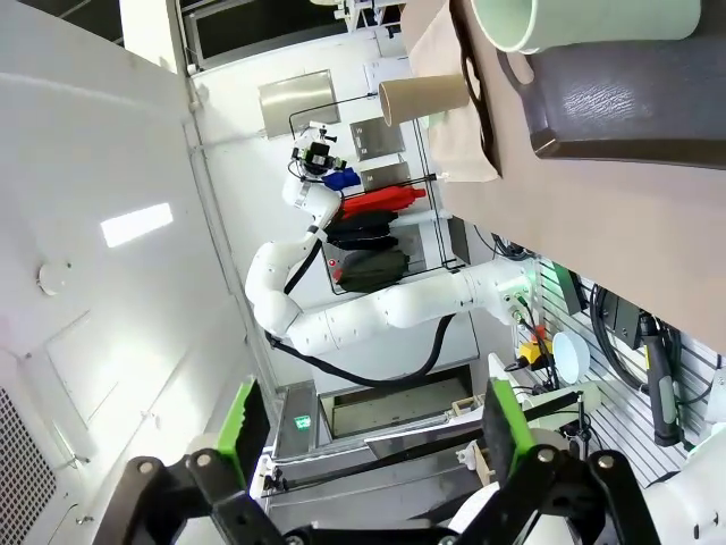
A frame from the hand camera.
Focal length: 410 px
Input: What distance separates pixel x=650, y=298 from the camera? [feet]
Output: 1 foot
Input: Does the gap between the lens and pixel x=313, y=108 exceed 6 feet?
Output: Yep
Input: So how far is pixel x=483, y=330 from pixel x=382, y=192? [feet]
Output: 6 feet
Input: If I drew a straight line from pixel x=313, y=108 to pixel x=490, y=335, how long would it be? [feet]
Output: 10 feet
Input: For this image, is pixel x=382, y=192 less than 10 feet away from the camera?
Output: Nope
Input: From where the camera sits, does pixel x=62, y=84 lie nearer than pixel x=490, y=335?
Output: Yep
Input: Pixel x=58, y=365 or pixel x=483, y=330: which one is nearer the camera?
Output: Pixel x=58, y=365
